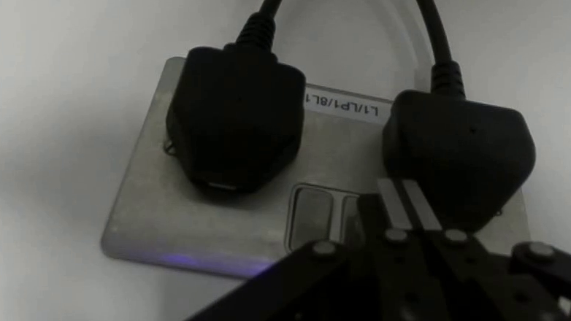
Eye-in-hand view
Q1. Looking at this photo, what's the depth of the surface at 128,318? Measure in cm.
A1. About 14.7 cm

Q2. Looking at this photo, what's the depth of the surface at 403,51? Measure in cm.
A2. About 22.8 cm

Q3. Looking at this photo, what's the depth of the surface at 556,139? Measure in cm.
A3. About 21.4 cm

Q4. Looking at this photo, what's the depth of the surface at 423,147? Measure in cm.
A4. About 16.3 cm

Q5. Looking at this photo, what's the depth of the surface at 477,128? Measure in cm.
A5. About 17.0 cm

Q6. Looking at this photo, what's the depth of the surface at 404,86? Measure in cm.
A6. About 21.5 cm

